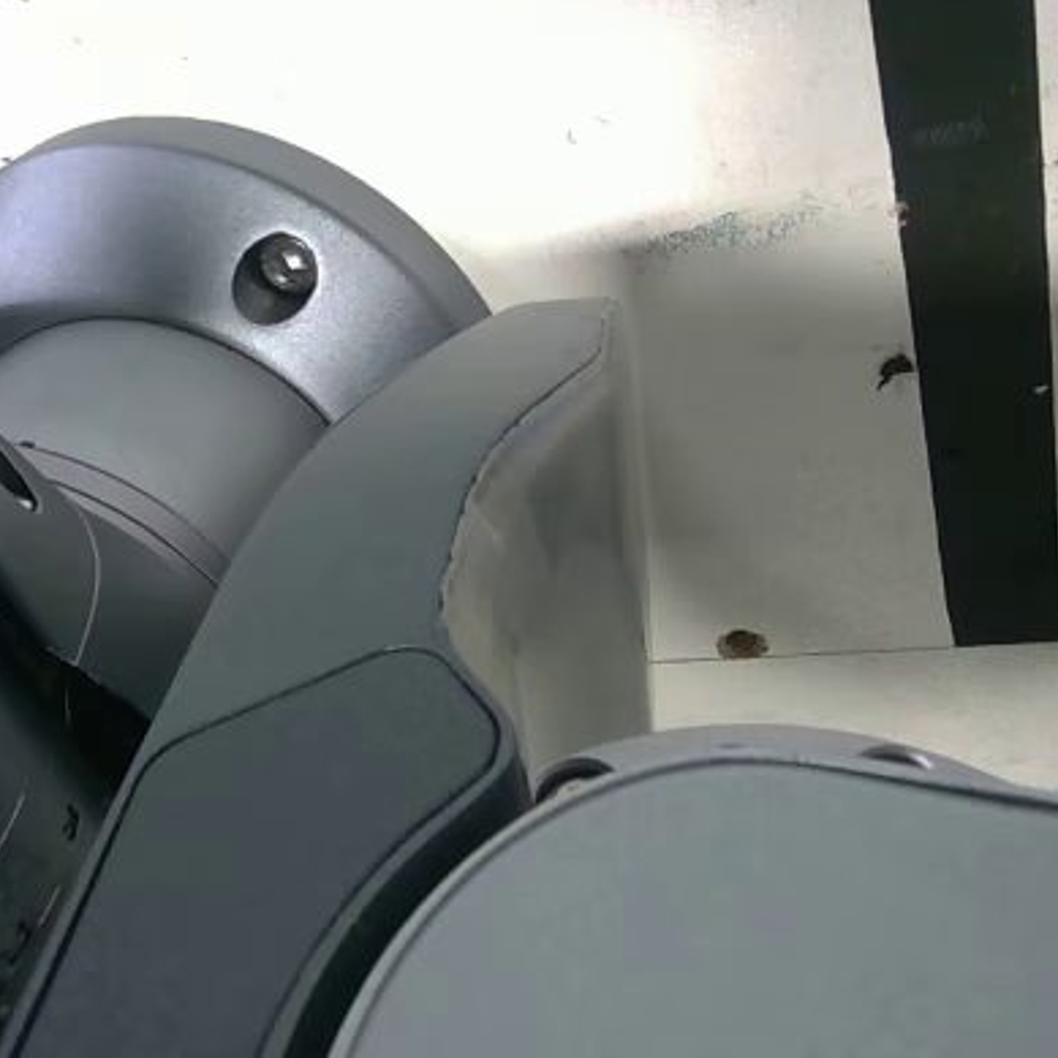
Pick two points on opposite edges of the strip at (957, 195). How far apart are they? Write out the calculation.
Physical size ≈ 2.0 cm
Opposite edges: (897, 201), (1043, 189)
Size in the image = √((1043 − 897)² + (201 − 189)²) = 146 px
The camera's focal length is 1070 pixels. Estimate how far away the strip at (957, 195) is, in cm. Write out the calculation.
Distance = focal length × physical size / size in the image = 1070 × 2.0 / 146 = 14.7 cm
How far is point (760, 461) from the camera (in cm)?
18.1
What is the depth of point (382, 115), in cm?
15.5
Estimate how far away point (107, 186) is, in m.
0.155
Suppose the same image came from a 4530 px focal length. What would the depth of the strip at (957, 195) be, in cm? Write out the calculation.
Distance = focal length × physical size / size in the image = 4530 × 2.0 / 146 = 62.1 cm
